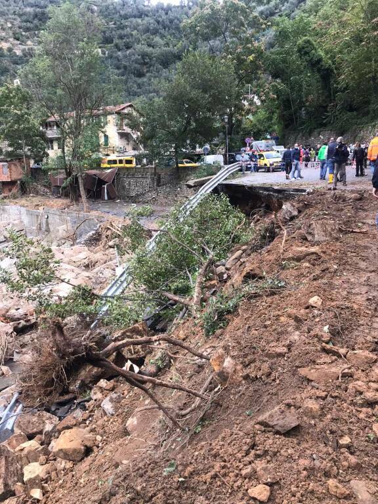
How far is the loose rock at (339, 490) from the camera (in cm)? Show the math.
Opposite edges: (327, 481), (348, 497)
True span: about 16.6 cm
Apparent span = sqrt((348 - 327)^2 + (497 - 481)^2) = 26 px
Focal length: about 400 px
Distance from the camera = focal length * true span / apparent span = 400 * 16.6 / 26 = 255.4 cm
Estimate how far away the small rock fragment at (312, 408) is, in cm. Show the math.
Opposite edges: (302, 408), (321, 408)
True span: about 15.2 cm
Apparent span = 321 - 302 = 19 px
Distance from the camera = focal length * true span / apparent span = 400 * 15.2 / 19 = 320.0 cm
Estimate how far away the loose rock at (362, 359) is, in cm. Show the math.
Opposite edges: (348, 352), (373, 364)
True span: about 25.0 cm
Apparent span = sqrt((373 - 348)^2 + (364 - 352)^2) = 28 px
Distance from the camera = focal length * true span / apparent span = 400 * 25.0 / 28 = 357.1 cm
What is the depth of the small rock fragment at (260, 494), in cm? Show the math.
Opposite edges: (247, 493), (270, 493)
True span: about 15.5 cm
Apparent span = 270 - 247 = 23 px
Distance from the camera = focal length * true span / apparent span = 400 * 15.5 / 23 = 269.6 cm
